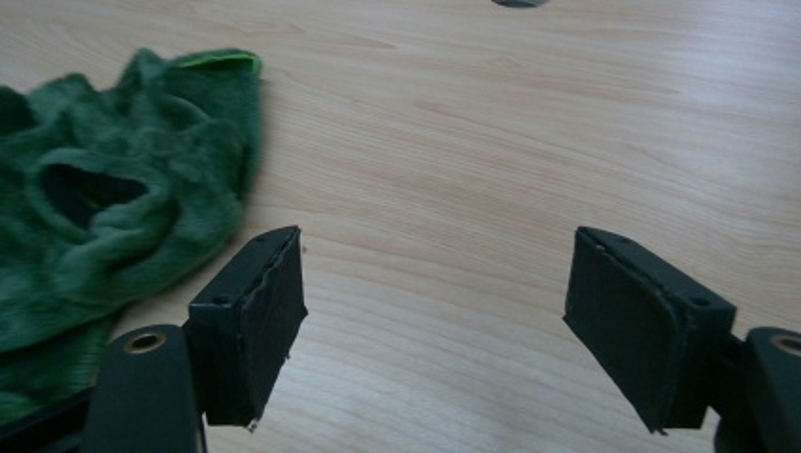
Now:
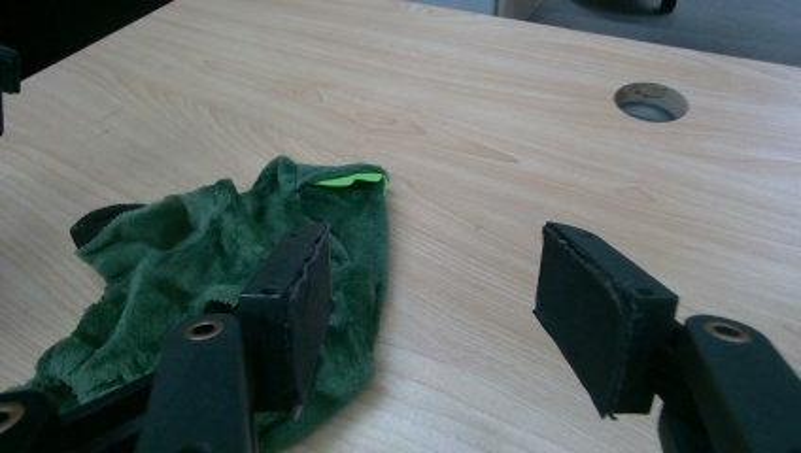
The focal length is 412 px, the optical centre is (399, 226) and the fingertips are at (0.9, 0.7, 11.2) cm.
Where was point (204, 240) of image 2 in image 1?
[52, 130]
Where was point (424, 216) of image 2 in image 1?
[301, 98]
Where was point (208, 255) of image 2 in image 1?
[56, 141]
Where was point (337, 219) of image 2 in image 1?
[201, 92]
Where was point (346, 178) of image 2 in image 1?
[212, 58]
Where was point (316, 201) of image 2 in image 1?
[180, 80]
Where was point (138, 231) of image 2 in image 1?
out of view
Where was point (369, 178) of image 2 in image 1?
[236, 56]
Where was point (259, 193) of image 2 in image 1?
[122, 91]
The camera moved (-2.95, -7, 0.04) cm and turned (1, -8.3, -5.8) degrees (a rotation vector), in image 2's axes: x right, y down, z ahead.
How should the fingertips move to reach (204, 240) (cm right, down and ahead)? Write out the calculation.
In image 1: (52, 130)
Lens distortion: small
Corrected for the turn = (52, 130) rotated by (-1, 8.3, 5.8) degrees = (154, 118)
Shift in y = 118 - 240 = -122 px
Pixels from centre = 118 - 226 = -108 px
Depth = (focal length * move down - pixels from centre * move ahead) / shift = (412 * (-7) - (-108) * 0.04) / (-122) = (-2884 - (-4.32)) / (-122) = -2879.68 / (-122) = 23.6 cm
Right of the camera = (x - centre x) * depth / focal length = (204 - 399) * 23.6 / 412 = -11.2 cm
Down from the camera = (y - centre y) * depth / focal length = (240 - 226) * 23.6 / 412 = 0.8 cm
From the fingertips = (right, down, depth) - fingertips = (-11.2, 0.8, 23.6) - (0.9, 0.7, 11.2) = (-12.1, 0.1, 12.4) cm
Between the fingers? no
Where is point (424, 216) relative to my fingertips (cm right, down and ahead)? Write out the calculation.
In image 1: (301, 98)
Lens distortion: small
Corrected for the turn = (301, 98) rotated by (-1, 8.3, 5.8) degrees = (375, 102)
Shift in y = 102 - 216 = -114 px
Pixels from centre = 102 - 226 = -124 px
Depth = (focal length * move down - pixels from centre * move ahead) / shift = (412 * (-7) - (-124) * 0.04) / (-114) = (-2884 - (-4.96)) / (-114) = -2879.04 / (-114) = 25.3 cm
Right of the camera = (x - centre x) * depth / focal length = (424 - 399) * 25.3 / 412 = 1.5 cm
Down from the camera = (y - centre y) * depth / focal length = (216 - 226) * 25.3 / 412 = -0.6 cm
From the fingertips = (right, down, depth) - fingertips = (1.5, -0.6, 25.3) - (0.9, 0.7, 11.2) = (0.6, -1.3, 14.1) cm
Between the fingers? no
